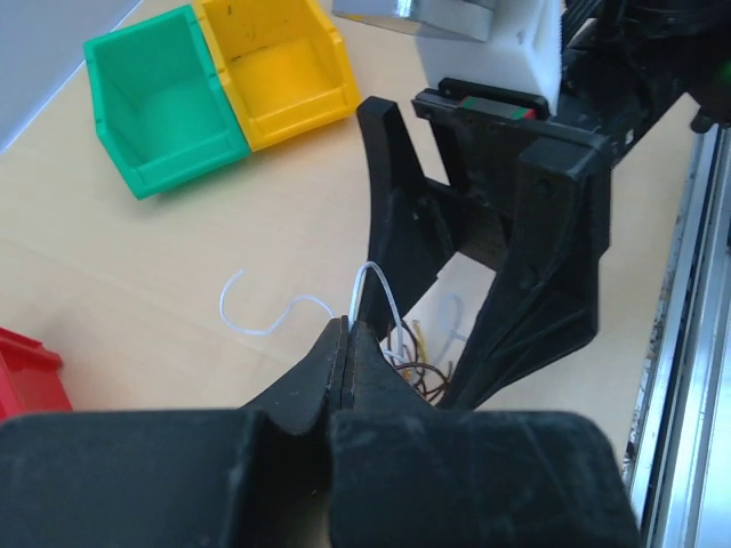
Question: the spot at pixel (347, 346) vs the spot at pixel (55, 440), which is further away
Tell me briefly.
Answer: The spot at pixel (347, 346) is the farther one.

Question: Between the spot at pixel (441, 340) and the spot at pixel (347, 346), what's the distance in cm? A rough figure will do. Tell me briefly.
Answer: They're about 26 cm apart.

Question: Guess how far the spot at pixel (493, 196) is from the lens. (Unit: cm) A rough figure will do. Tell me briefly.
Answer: Roughly 19 cm from the viewpoint.

